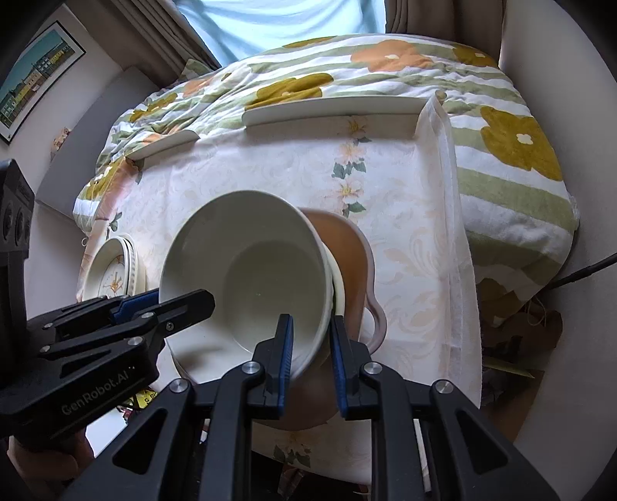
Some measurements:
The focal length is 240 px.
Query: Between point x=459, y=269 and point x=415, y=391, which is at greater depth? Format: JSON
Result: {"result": "point x=459, y=269"}
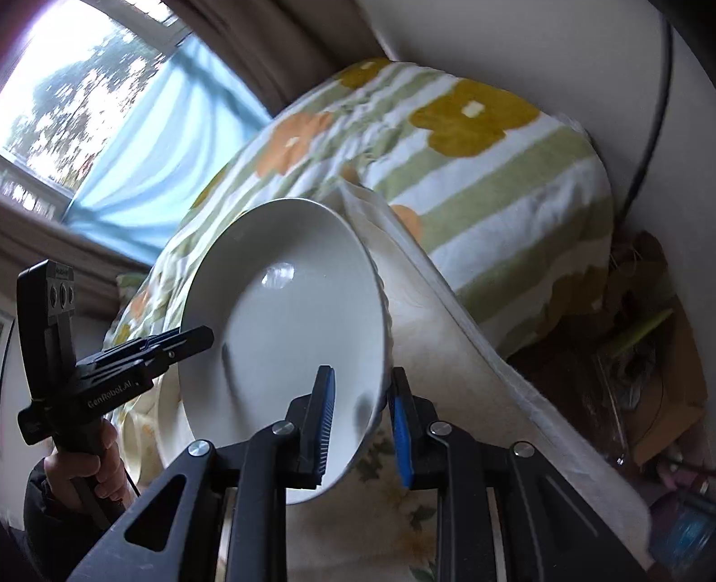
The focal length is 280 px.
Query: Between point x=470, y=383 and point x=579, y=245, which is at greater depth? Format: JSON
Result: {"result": "point x=579, y=245"}
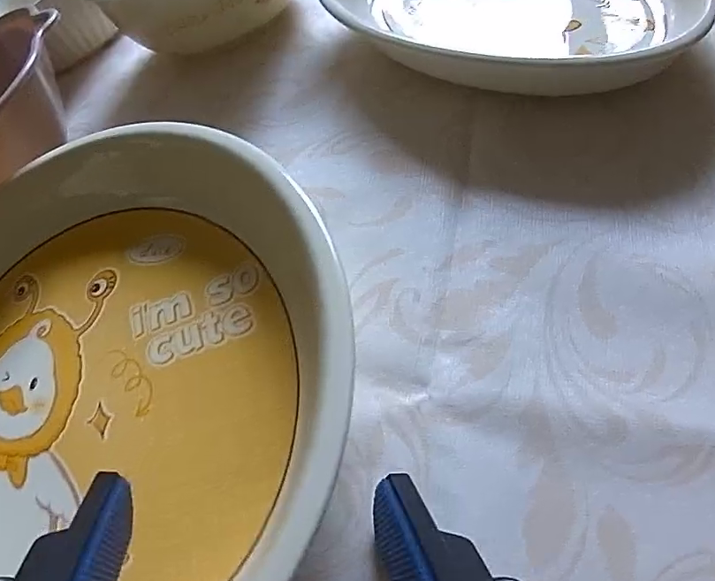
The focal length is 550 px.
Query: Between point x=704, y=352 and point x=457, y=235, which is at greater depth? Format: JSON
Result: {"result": "point x=457, y=235"}
